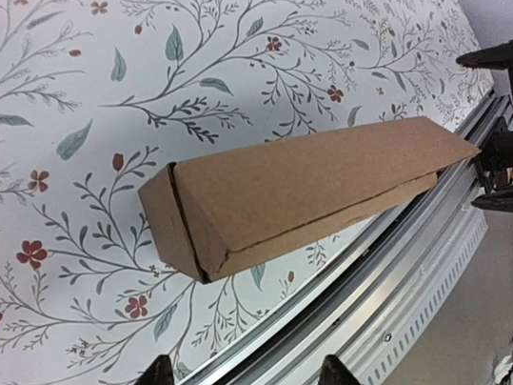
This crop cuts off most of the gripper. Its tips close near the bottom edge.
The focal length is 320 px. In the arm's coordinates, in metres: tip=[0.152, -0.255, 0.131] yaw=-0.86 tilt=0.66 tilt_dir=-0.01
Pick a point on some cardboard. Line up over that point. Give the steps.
Cardboard: at (226, 212)
Spot straight below the gripper: (160, 291)
Offset right in the picture ≈ 0.000 m
Offset up in the picture ≈ 0.052 m
Picture right, in the arm's axes = (cos(yaw), sin(yaw)) = (cos(-0.86), sin(-0.86)) = (0.652, -0.758)
Picture up, in the arm's axes = (-sin(yaw), cos(yaw)) = (0.758, 0.652)
Move = offset right × picture right + offset up × picture up = 0.000 × (0.652, -0.758) + 0.052 × (0.758, 0.652) = (0.039, 0.034) m
Goal = tip + move = (0.152, -0.255) + (0.039, 0.034) = (0.191, -0.221) m
Length of the move = √(0.039² + 0.034²) = 0.052 m
Already lined up (within 0.02 m)? 0.052 ≥ 0.02, so no
